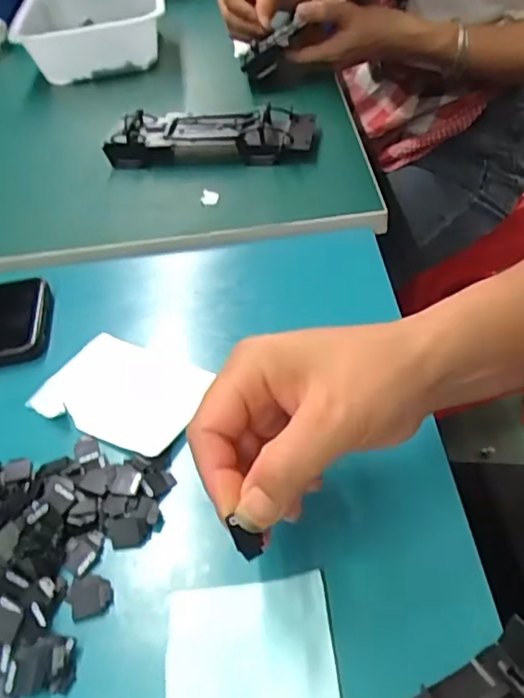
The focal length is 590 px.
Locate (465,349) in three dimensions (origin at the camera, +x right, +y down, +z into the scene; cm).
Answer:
(9.2, 0.0, 26.2)

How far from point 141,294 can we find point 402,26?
415 mm

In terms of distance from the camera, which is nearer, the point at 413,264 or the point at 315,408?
the point at 315,408

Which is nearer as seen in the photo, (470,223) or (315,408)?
(315,408)

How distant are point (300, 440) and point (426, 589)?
97mm

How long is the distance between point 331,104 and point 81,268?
0.300 metres

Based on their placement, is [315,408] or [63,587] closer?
[315,408]

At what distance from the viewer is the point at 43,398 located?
366 mm

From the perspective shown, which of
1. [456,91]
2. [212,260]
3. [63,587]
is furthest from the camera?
[456,91]

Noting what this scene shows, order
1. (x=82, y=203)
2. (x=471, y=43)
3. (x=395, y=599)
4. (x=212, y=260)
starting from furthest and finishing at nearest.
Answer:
(x=471, y=43)
(x=82, y=203)
(x=212, y=260)
(x=395, y=599)

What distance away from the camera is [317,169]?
0.511m

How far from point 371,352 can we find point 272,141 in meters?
0.344

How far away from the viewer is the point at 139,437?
0.336m

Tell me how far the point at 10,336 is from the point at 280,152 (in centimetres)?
28.1

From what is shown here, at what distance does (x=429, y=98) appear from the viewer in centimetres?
76.2

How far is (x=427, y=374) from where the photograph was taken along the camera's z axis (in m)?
0.246

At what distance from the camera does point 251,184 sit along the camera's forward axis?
513 millimetres

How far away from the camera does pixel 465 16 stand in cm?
64.0

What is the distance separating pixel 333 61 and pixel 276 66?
0.062 meters

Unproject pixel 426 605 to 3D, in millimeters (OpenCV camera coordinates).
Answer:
(71, 110, 250)

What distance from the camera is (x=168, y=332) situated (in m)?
0.399

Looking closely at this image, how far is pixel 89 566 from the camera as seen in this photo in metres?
0.288

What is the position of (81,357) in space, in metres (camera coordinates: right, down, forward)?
(-0.118, 0.006, 0.388)
